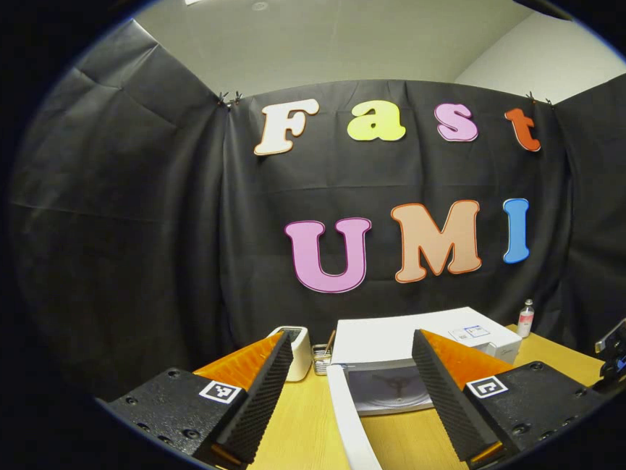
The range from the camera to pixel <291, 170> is 34.0 inches.
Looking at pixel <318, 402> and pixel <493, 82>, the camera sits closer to pixel <318, 402>.
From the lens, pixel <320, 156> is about 33.2 inches away.
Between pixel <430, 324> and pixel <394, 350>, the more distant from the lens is pixel <430, 324>.
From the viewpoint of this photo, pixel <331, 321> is 31.7 inches away.
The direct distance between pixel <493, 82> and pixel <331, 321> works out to 64.1 inches.
